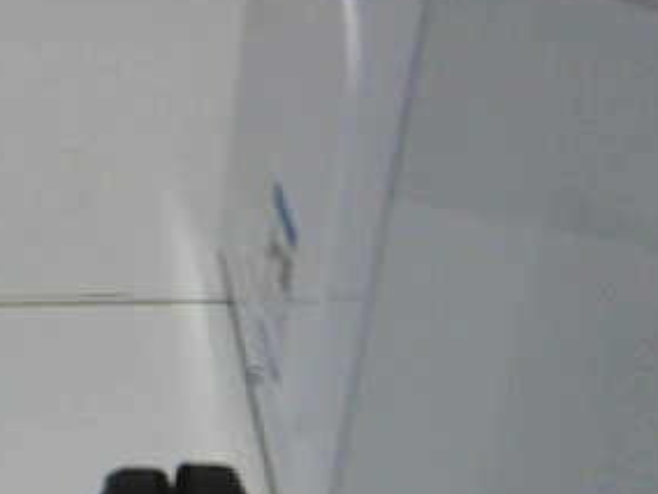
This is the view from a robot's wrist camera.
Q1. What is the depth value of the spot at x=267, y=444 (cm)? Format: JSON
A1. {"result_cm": 42.2}

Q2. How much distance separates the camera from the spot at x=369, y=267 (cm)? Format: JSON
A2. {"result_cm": 28.8}

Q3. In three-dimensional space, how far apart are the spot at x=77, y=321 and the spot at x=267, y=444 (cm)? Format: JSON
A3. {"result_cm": 13.7}

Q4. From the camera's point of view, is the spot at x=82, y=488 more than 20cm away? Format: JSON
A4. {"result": true}

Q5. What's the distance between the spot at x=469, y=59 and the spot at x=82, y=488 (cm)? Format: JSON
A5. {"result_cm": 24.8}

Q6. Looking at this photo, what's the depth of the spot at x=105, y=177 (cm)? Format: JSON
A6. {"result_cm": 63.9}

